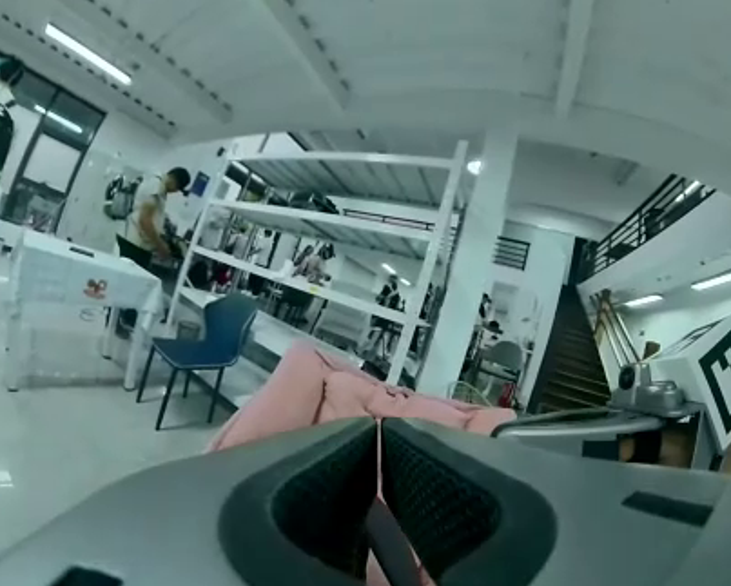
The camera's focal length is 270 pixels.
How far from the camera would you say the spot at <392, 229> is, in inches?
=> 55.5 inches
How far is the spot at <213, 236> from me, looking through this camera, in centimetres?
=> 540.6 centimetres
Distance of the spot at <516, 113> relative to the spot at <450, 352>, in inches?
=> 75.1 inches
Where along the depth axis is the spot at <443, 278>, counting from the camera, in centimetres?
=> 175.9 centimetres
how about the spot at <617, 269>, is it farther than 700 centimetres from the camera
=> nope
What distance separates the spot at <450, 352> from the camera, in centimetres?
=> 167.9 centimetres
